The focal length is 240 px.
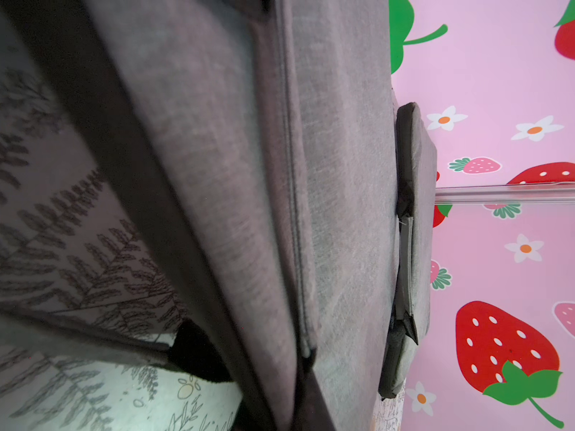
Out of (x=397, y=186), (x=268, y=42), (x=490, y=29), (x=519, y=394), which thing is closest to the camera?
(x=268, y=42)

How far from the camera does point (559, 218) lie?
0.534 m

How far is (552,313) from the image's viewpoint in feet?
1.599

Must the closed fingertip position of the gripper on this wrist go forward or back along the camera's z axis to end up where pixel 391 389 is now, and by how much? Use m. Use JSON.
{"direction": "forward", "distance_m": 0.253}

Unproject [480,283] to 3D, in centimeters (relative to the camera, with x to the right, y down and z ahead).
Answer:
(46.0, 15.2, 57.2)

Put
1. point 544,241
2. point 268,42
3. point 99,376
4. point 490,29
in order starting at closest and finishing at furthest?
point 268,42
point 99,376
point 490,29
point 544,241

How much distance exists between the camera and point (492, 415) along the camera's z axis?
0.482 meters

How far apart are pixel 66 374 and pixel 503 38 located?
496 mm

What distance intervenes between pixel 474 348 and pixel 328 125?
67.6 centimetres

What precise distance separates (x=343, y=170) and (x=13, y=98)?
109 mm

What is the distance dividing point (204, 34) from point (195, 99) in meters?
0.014

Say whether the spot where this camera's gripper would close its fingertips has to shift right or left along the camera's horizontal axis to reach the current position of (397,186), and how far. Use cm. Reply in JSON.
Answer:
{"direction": "right", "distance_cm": 12.1}

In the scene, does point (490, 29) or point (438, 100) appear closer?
point (490, 29)

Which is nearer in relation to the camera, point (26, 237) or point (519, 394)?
point (26, 237)

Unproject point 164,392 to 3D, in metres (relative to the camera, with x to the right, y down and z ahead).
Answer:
(-0.055, 0.073, 0.103)

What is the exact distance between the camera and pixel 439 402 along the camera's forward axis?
0.534 meters

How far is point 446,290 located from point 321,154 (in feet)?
2.215

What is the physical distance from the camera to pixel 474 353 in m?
0.531

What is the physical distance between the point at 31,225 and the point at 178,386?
8.5 centimetres

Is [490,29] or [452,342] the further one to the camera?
[452,342]

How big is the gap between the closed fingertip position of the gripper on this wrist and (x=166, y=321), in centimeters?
5.4

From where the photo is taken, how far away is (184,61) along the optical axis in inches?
1.97

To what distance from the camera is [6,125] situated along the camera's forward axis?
0.067 meters

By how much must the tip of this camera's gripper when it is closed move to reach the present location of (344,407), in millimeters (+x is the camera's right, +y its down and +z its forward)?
(31, 42, 31)

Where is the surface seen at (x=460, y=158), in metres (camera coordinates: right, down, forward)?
(0.385, -0.117, 0.543)

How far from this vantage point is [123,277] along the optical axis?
0.092 metres

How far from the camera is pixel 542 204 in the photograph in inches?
22.00
